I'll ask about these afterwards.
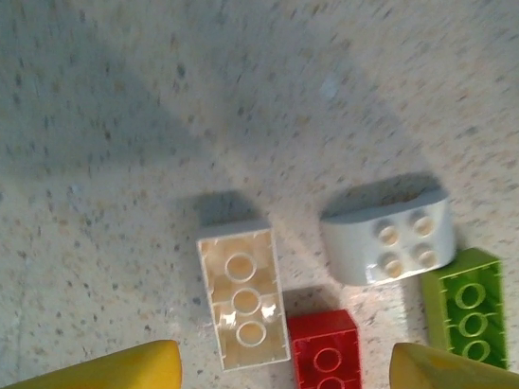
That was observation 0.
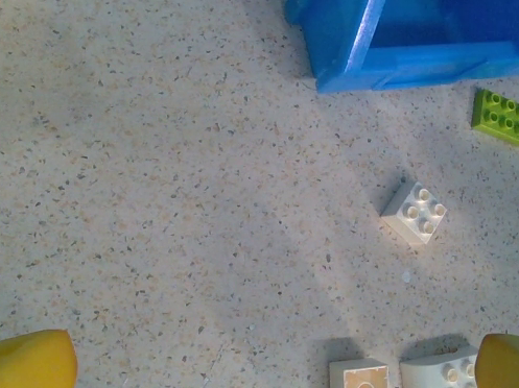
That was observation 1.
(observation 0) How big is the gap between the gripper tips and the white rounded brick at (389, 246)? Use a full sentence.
The distance from the fingertips to the white rounded brick at (389, 246) is 86 millimetres.

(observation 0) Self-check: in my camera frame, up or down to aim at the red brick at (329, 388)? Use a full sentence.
To aim directly at the red brick at (329, 388), the end effector must shift, in its own camera frame, down.

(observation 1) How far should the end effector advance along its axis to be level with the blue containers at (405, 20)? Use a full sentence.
The remaining forward travel before the fingers are even with the blue containers at (405, 20) is 281 millimetres.

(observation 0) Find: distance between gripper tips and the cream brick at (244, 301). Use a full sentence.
The cream brick at (244, 301) sits 69 millimetres from the gripper's fingertips.

